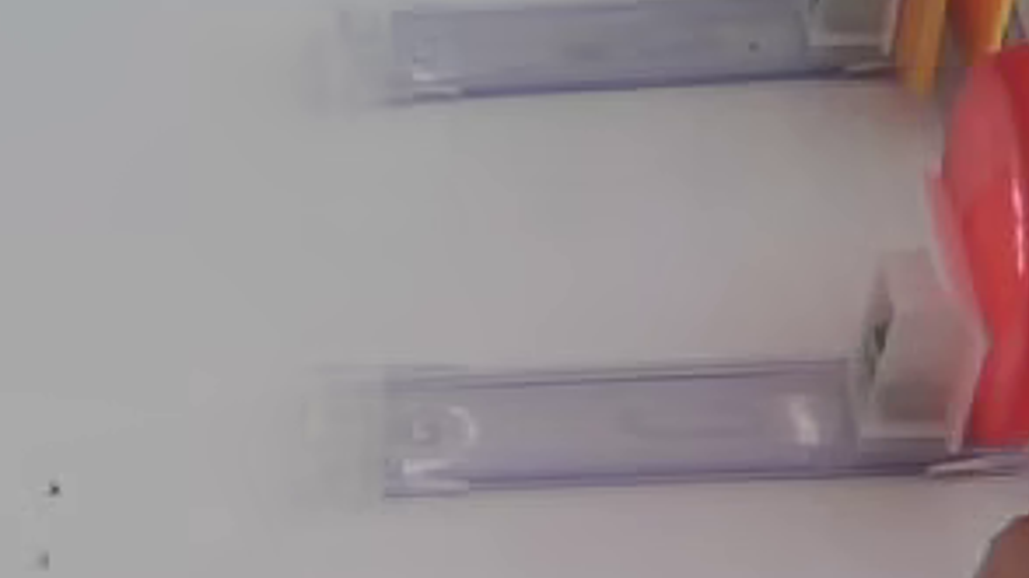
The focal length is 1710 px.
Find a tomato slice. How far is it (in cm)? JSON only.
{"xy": [1009, 208], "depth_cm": 33.5}
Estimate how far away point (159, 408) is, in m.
0.415
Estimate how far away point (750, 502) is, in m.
0.387
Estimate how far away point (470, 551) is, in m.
0.384
